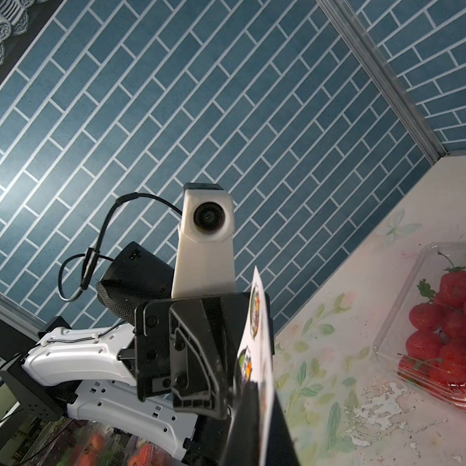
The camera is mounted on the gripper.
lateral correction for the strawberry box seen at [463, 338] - right
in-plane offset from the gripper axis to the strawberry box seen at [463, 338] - right by 240 mm / down by 141 mm
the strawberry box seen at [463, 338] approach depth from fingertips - 163 mm
